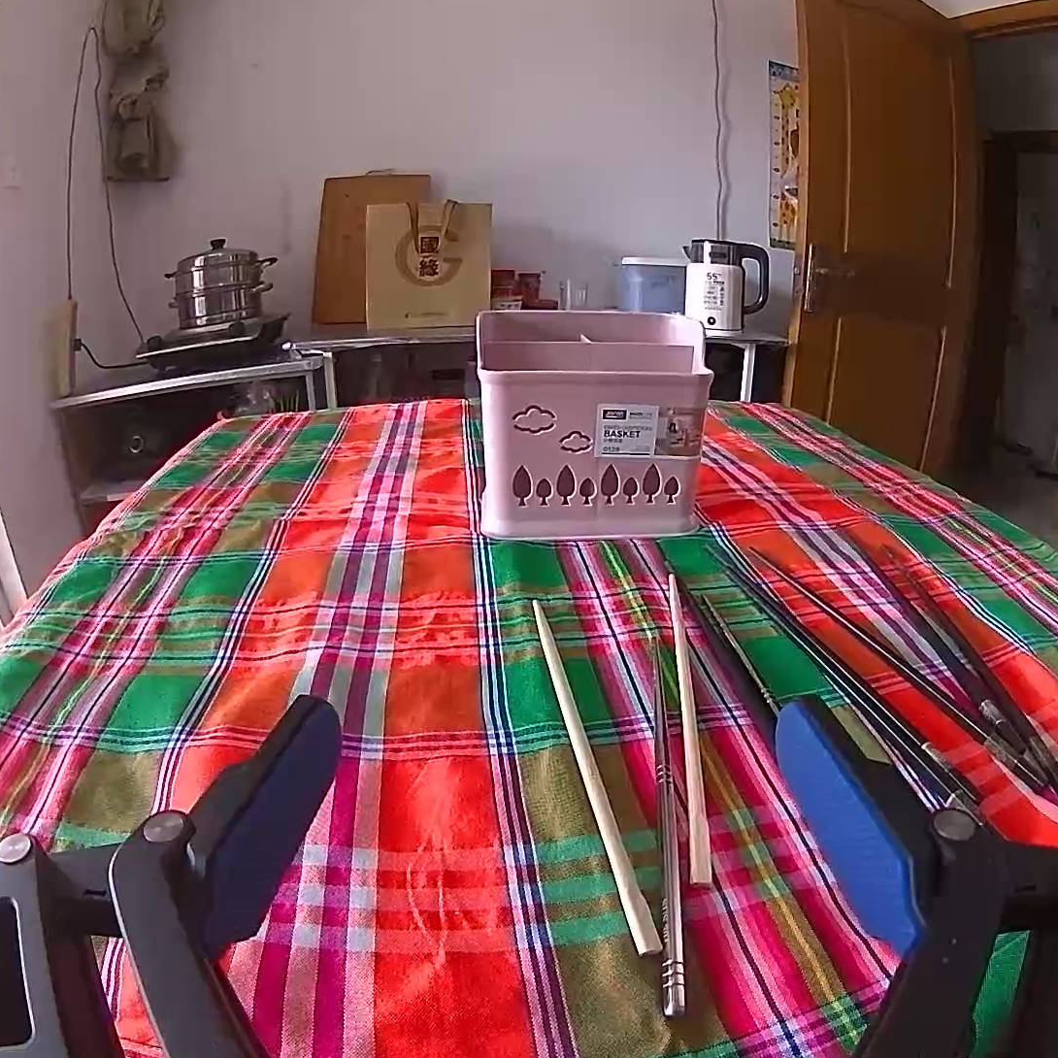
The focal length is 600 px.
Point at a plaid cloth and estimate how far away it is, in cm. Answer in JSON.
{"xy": [441, 958], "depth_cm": 13.8}
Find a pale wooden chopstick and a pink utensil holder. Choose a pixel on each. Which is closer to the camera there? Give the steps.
Pale wooden chopstick: pixel (641, 918), depth ≈ 15.1 cm
Pink utensil holder: pixel (592, 401), depth ≈ 35.4 cm
Comparison: 15.1 < 35.4
Closer to the camera: pale wooden chopstick
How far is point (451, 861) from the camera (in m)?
0.17
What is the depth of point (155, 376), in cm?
112.8
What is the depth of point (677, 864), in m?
0.17
